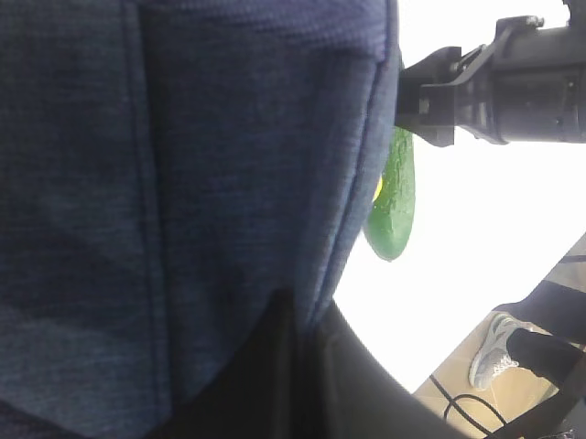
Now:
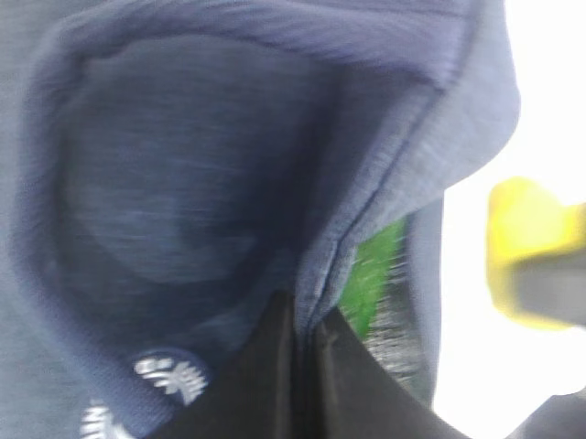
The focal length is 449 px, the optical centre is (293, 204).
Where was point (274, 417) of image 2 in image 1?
on the gripper
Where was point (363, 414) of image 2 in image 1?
on the gripper
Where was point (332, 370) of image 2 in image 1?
on the gripper
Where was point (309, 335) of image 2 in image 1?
on the gripper
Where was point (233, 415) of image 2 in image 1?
on the gripper
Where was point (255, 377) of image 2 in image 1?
on the gripper
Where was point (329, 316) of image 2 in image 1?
on the gripper
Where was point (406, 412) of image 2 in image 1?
on the gripper
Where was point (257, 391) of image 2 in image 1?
on the gripper
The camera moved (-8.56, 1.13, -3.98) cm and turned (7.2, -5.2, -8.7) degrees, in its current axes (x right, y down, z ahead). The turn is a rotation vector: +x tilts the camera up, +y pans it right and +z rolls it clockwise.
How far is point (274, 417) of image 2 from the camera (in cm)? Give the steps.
Match in image 1: it moves with the camera, so can't triangulate
Estimated depth ~ 6.6 cm
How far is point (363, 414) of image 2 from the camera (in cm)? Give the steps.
Match in image 1: it moves with the camera, so can't triangulate
Estimated depth ~ 6.7 cm
